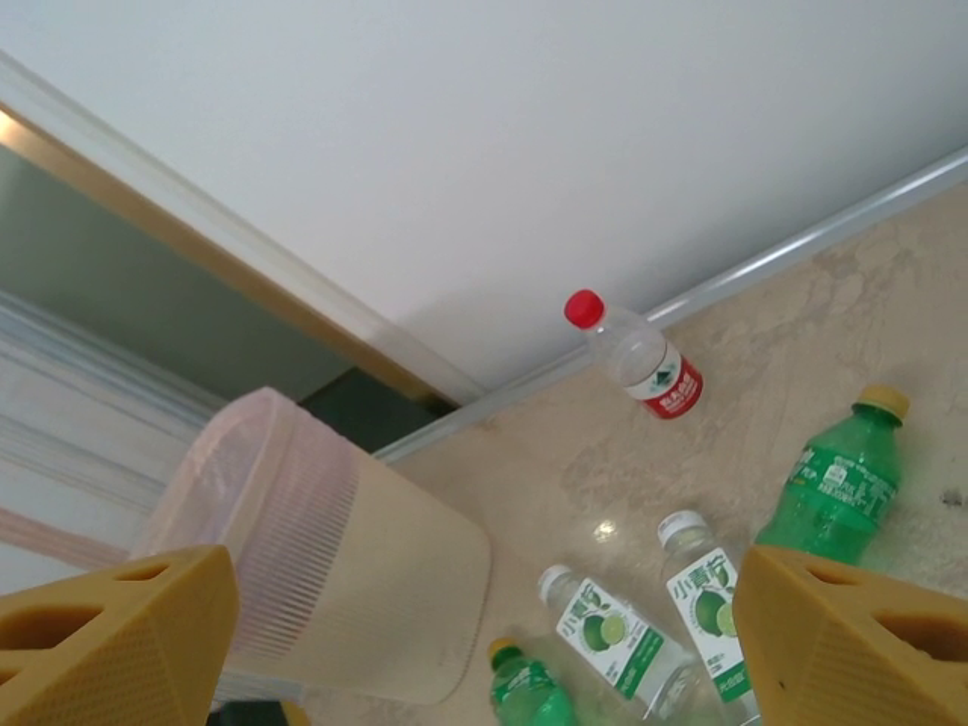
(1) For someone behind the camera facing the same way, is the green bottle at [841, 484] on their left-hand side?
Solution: no
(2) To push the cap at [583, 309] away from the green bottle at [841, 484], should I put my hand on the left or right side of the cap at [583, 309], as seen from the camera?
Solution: right
